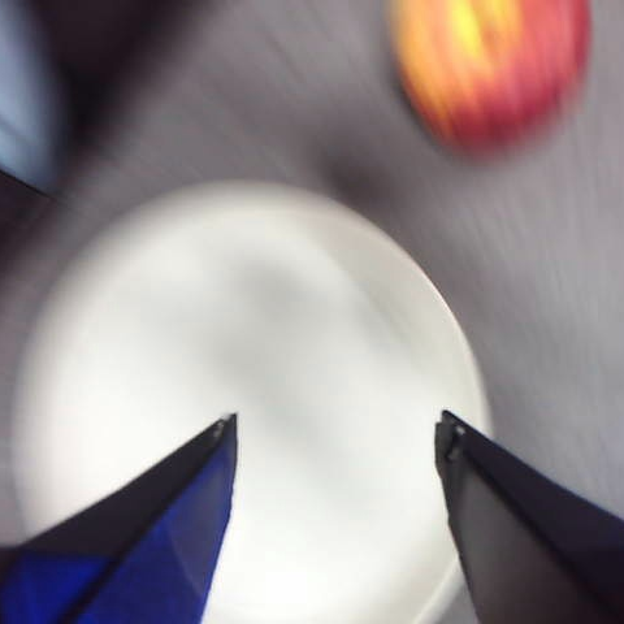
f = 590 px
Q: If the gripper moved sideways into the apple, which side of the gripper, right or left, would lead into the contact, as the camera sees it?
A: Right.
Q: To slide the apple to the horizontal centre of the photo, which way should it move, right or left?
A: Left.
